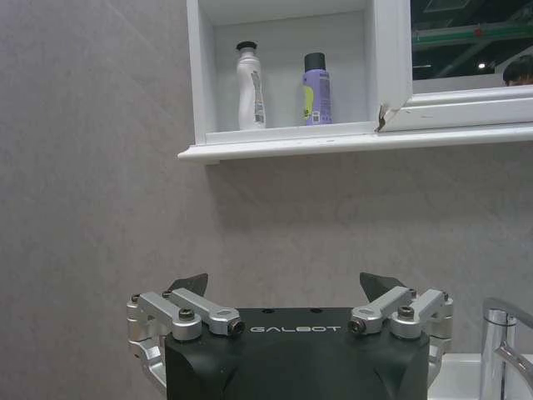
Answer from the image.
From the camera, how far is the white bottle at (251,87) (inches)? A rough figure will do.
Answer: 16 in
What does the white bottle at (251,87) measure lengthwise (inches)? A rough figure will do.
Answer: 4 in
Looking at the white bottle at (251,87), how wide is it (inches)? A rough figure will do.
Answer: 1 in
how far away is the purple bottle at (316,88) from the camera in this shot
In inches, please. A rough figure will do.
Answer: 16 in
